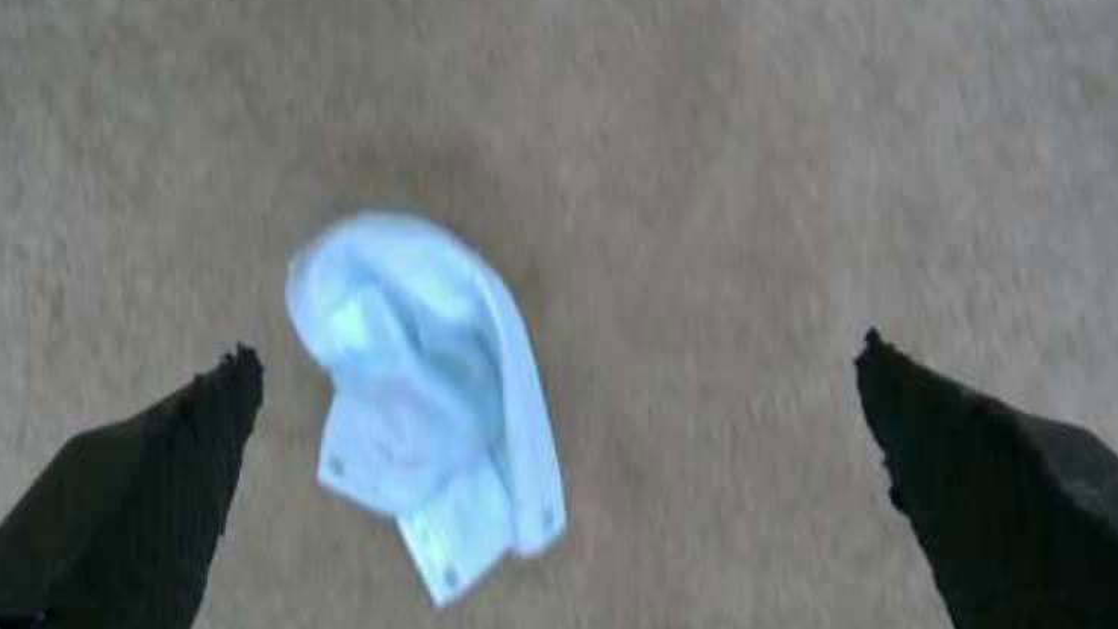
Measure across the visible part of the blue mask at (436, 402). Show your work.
Physical size: about 8.6 cm
Edge pixels: (325, 426), (540, 381)
Size in pixels = sqrt((540 - 325)^2 + (426 - 381)^2) = 220 px
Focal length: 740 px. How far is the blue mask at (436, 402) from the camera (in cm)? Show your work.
Depth = focal length * physical size / size in pixels = 740 * 8.6 / 220 = 28.9 cm
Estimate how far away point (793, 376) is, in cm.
33.5
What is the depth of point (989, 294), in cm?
35.2
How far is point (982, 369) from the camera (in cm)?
35.1
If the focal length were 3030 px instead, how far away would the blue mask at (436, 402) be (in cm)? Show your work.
Depth = focal length * physical size / size in pixels = 3030 * 8.6 / 220 = 118.4 cm
